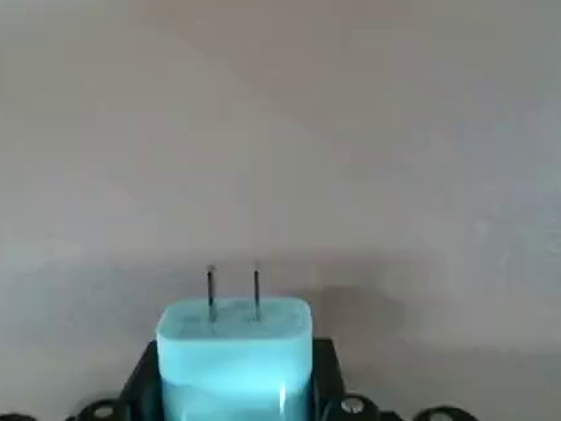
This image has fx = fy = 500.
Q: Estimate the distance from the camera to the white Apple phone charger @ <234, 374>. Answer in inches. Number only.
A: 5.0
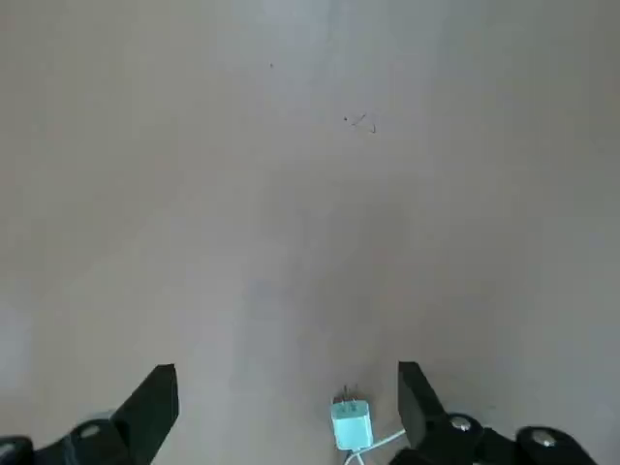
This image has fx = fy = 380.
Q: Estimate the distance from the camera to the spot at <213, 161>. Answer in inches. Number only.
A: 14.2
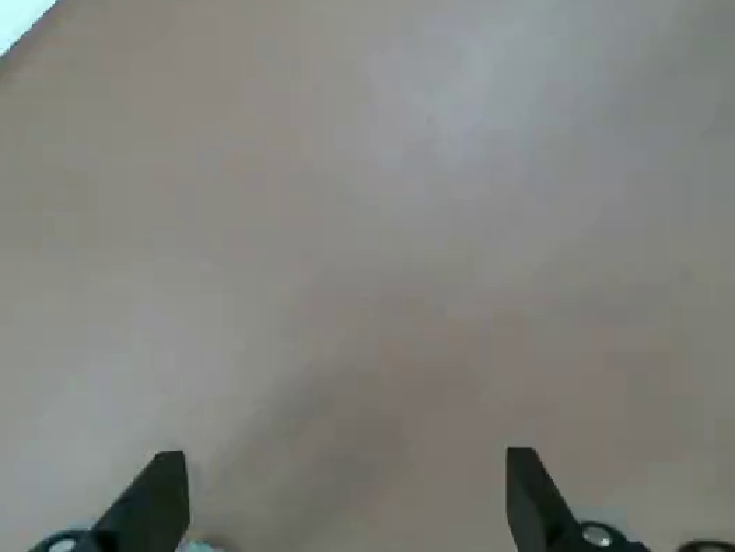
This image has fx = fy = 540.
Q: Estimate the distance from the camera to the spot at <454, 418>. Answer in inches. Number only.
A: 20.0
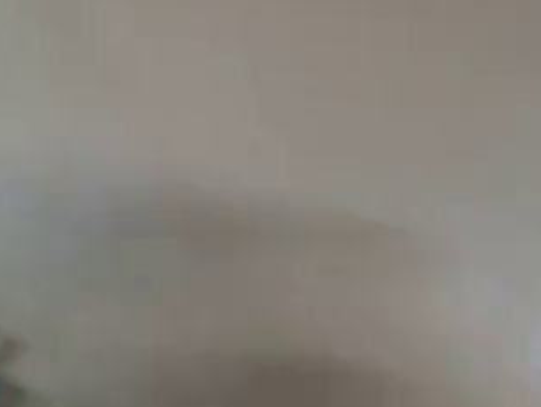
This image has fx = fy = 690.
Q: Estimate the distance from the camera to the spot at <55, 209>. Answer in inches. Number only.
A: 10.8
